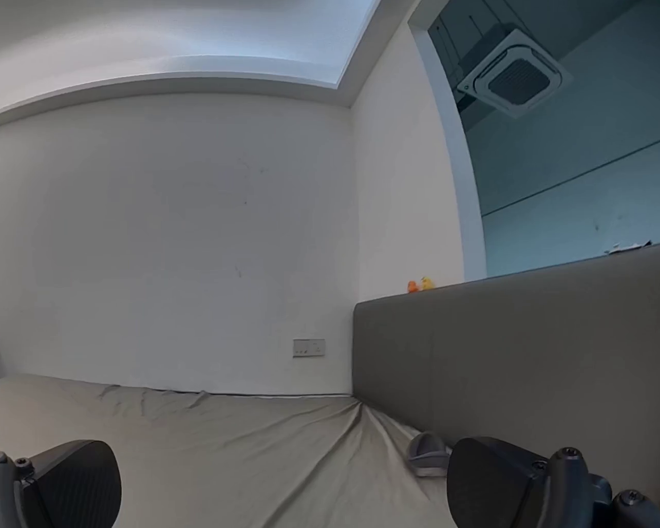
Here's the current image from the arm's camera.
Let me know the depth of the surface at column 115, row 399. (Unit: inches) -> about 36.7 inches
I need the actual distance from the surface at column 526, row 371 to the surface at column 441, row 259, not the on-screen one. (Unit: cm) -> about 52.2 centimeters
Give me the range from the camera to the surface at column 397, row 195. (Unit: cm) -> about 132.3 centimeters
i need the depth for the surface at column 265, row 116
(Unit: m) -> about 1.729 meters
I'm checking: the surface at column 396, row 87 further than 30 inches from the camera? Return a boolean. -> true
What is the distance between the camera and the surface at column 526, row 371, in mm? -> about 536 millimeters
